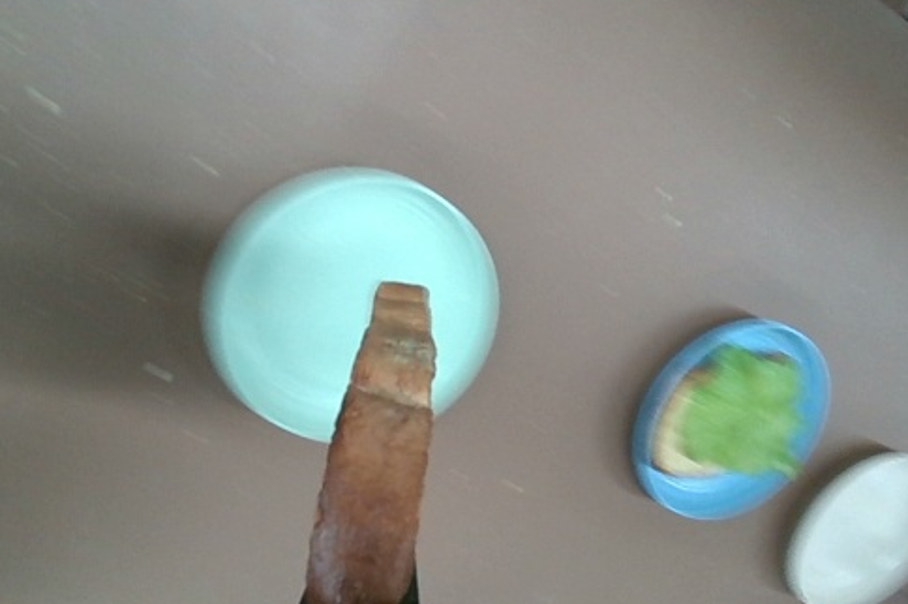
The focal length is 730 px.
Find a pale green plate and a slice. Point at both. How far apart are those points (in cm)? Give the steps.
Pale green plate: at (295, 304), depth ≈ 50.5 cm
Slice: at (378, 453), depth ≈ 13.0 cm
Offset across the image ≈ 8.0 cm
Depth offset = 50.5 − 13.0 = 37.5 cm
Straight-line distance = √(offset across the image² + depth offset²) = √(8.0² + 37.5²) = 38.3 cm
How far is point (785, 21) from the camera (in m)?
0.551
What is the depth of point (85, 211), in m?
0.454
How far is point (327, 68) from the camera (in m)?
0.469
